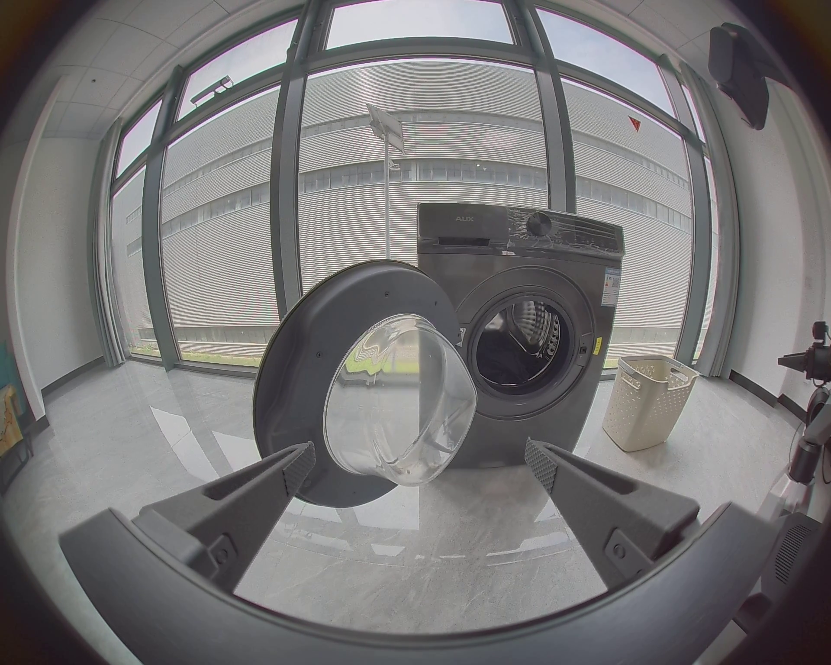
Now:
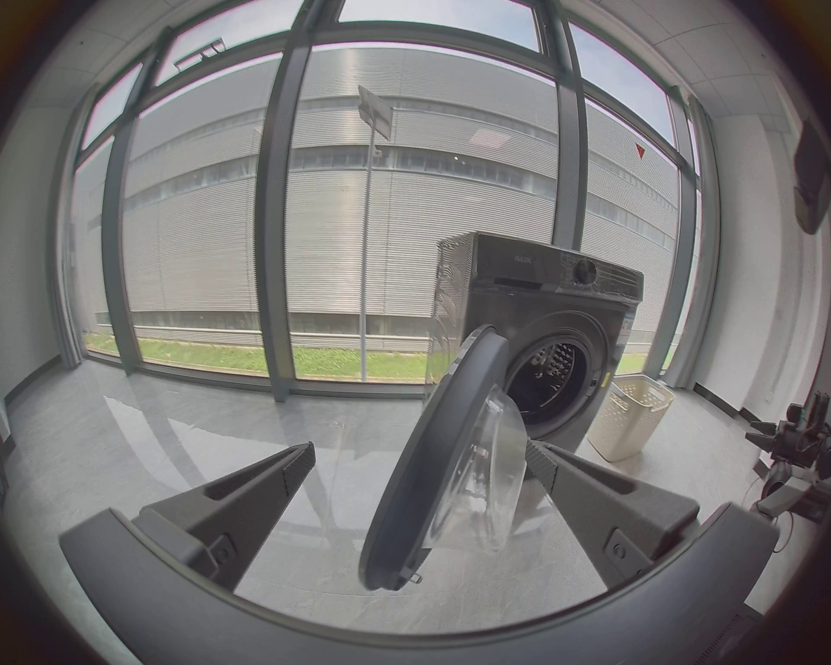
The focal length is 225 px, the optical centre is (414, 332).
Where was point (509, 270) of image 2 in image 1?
[451, 230]
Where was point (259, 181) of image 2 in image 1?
[273, 202]
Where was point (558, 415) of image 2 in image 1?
[546, 386]
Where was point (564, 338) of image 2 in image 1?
[533, 297]
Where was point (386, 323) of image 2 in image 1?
hidden
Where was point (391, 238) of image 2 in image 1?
[389, 237]
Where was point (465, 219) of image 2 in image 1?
hidden
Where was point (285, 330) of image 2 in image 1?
hidden
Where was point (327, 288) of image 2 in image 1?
hidden
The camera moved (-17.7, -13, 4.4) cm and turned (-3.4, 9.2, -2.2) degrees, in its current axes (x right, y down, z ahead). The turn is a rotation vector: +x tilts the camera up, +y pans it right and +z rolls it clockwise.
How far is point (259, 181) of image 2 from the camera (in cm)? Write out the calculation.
In image 1: (273, 202)
Lens distortion: too large to triangulate
Estimated depth: about 71.8 cm
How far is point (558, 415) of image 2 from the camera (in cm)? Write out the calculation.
In image 1: (546, 386)
Lens distortion: too large to triangulate
Estimated depth: about 62.2 cm
